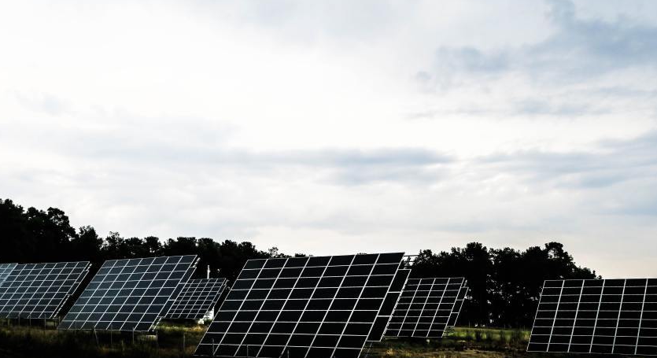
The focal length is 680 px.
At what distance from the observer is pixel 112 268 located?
54.1 m

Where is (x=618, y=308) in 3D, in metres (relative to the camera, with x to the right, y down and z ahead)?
(16.71, 7.48, 39.05)

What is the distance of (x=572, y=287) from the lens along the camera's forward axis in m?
42.4

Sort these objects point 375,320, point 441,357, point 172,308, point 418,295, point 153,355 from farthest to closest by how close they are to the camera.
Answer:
point 172,308, point 418,295, point 441,357, point 153,355, point 375,320

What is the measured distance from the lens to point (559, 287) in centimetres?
4326

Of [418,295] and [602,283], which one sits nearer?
[602,283]

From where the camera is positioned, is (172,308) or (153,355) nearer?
(153,355)

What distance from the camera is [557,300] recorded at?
4157 centimetres

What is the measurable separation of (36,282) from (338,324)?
151 ft

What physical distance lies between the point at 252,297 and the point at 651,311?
22561 millimetres

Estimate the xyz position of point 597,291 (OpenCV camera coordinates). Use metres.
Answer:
(16.37, 6.85, 41.28)

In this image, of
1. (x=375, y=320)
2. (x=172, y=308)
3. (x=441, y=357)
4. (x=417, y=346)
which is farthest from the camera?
(x=172, y=308)

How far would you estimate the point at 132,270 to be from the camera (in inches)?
2023

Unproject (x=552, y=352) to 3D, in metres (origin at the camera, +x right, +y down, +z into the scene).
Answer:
(13.01, 10.09, 39.37)

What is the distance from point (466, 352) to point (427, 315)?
413 inches

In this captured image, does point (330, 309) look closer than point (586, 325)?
Yes

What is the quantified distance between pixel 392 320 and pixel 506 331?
18.9m

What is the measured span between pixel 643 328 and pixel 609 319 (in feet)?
6.08

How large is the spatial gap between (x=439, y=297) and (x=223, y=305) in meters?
27.9

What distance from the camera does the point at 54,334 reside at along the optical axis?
41886 mm

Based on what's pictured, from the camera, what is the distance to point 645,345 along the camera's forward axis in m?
36.0

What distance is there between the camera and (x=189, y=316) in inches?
2808

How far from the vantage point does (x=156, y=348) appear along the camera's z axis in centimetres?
3513
